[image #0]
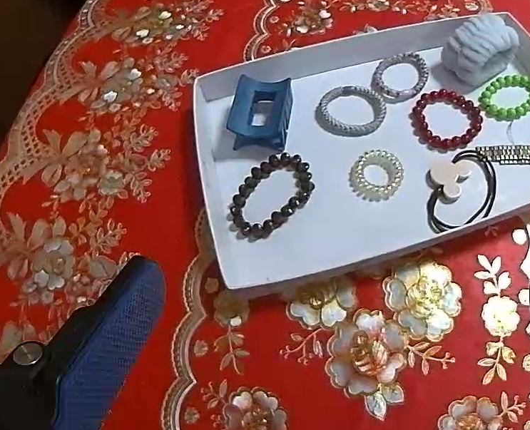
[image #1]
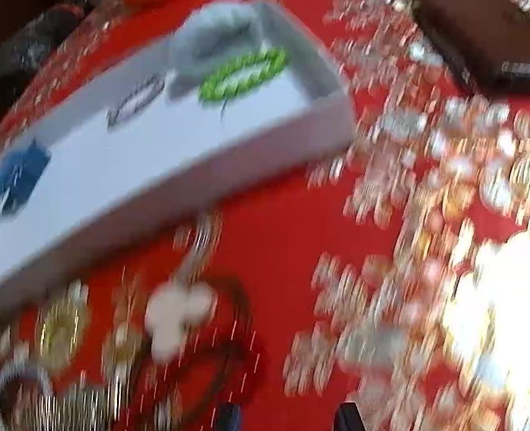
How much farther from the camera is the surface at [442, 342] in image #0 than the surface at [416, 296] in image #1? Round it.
6 in
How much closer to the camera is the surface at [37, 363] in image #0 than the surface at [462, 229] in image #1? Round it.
3 in
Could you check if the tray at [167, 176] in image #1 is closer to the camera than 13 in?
yes
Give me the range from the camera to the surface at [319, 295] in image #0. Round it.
roughly 13 in
